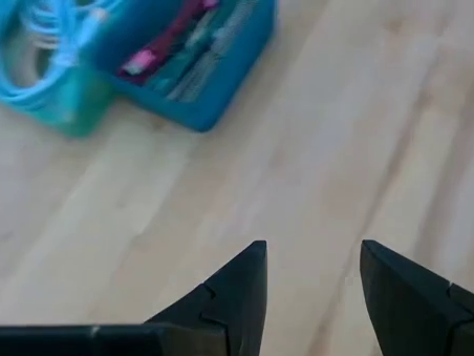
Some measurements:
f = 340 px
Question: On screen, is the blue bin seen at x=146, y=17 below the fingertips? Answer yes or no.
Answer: No.

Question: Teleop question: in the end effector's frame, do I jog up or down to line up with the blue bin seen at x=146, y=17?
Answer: You'd move up.

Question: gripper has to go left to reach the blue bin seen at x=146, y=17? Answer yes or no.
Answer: yes

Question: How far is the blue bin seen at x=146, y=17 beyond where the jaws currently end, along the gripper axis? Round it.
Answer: Roughly 31 centimeters ahead of the tips.

